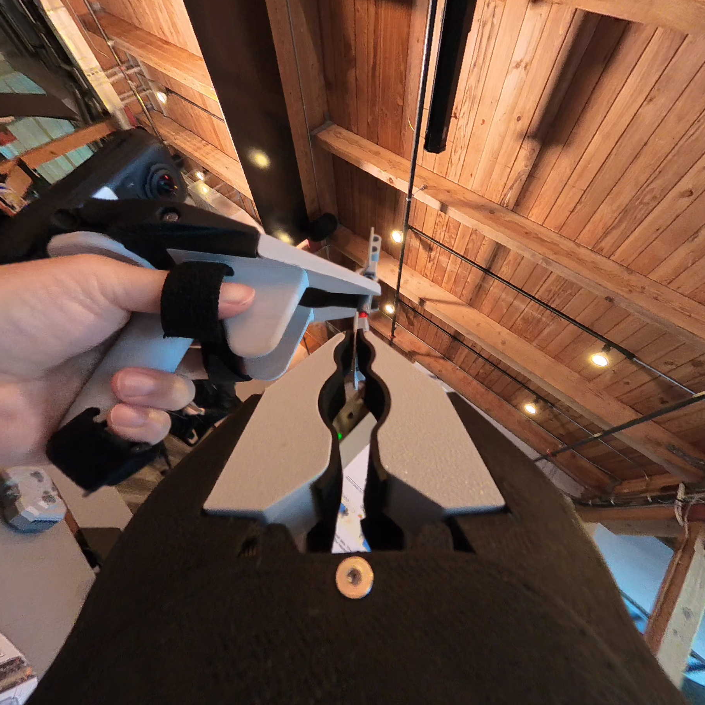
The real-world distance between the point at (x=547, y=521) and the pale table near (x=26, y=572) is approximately 0.6 metres.
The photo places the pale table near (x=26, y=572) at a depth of 0.4 metres.
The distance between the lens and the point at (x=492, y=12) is 1.8 metres.
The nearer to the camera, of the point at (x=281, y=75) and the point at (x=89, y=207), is the point at (x=89, y=207).
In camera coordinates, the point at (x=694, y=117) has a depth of 1.6 metres.
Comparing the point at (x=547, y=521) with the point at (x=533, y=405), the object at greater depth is the point at (x=533, y=405).
